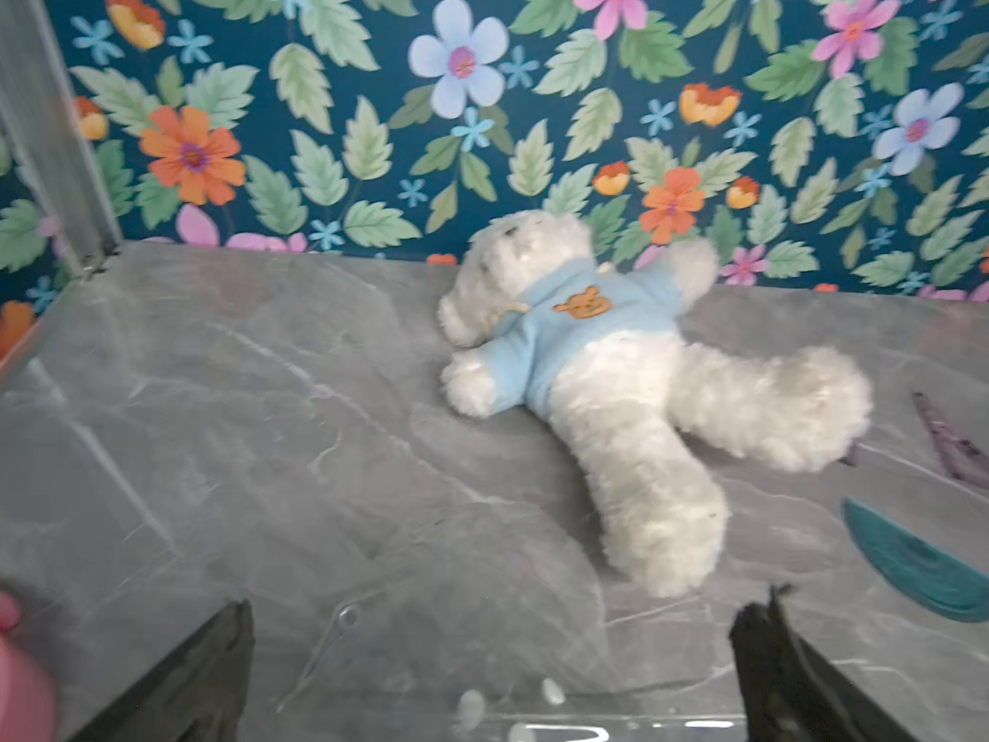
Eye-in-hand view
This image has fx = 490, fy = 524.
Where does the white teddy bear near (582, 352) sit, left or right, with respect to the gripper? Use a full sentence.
In the photo, the white teddy bear near (582, 352) is found to the right of the gripper.
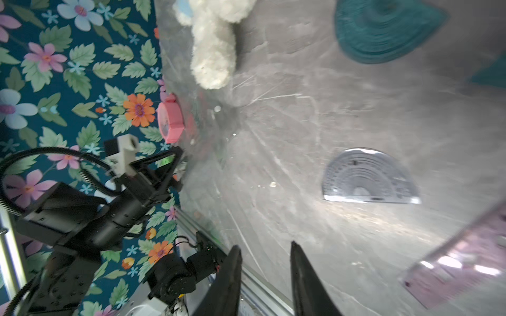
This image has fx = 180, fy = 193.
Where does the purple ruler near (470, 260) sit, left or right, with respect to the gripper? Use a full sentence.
In the photo, the purple ruler near (470, 260) is found to the right of the gripper.
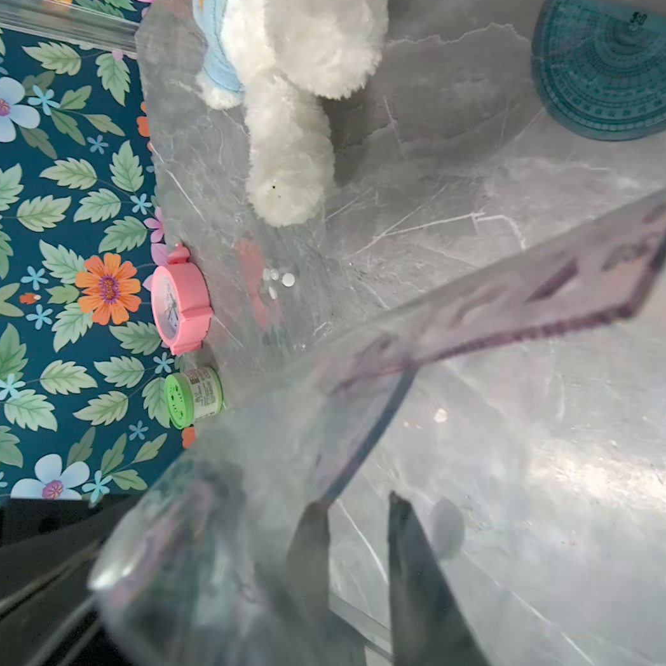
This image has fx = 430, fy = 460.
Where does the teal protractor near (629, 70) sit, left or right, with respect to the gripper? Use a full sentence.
In the photo, the teal protractor near (629, 70) is found to the right of the gripper.
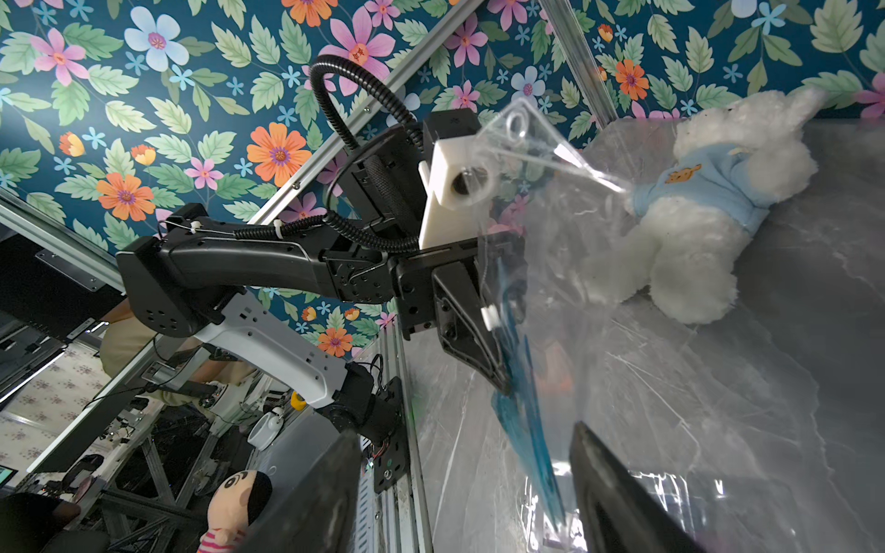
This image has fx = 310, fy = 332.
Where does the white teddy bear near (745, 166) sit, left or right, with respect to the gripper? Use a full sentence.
In the photo, the white teddy bear near (745, 166) is found to the right of the gripper.
